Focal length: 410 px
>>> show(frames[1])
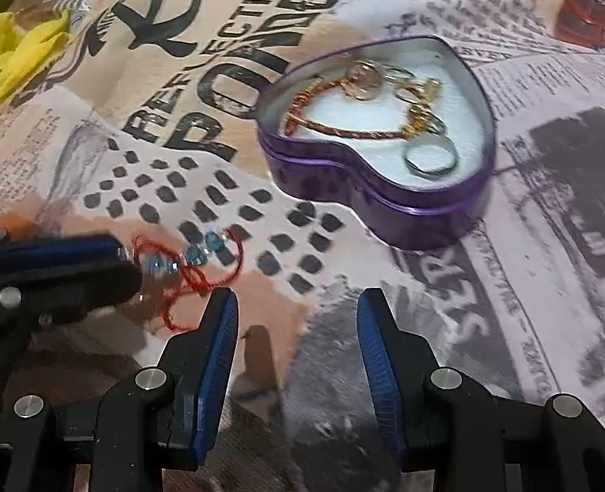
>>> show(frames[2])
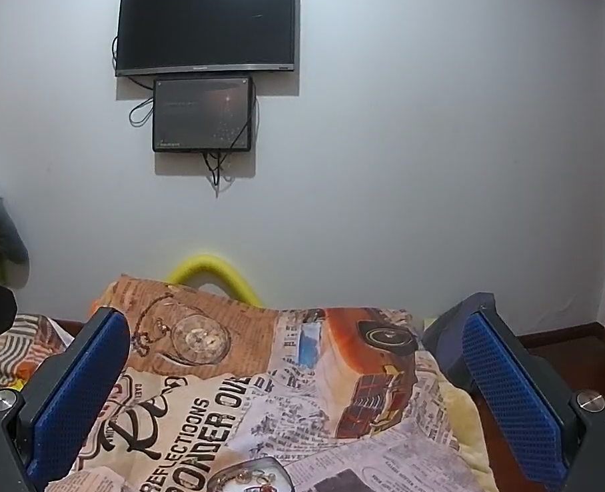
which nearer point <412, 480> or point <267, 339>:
Point <412, 480>
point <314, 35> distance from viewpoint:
149 centimeters
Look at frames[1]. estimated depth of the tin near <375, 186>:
14 centimeters
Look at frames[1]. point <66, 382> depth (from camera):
13 centimeters
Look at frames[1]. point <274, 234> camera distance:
17 centimeters
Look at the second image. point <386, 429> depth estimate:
58 centimeters
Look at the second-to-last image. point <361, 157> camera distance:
14 centimeters
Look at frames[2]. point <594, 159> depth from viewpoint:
166 centimeters
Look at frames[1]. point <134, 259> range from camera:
15 centimeters
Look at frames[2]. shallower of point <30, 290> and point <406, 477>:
Point <406, 477>
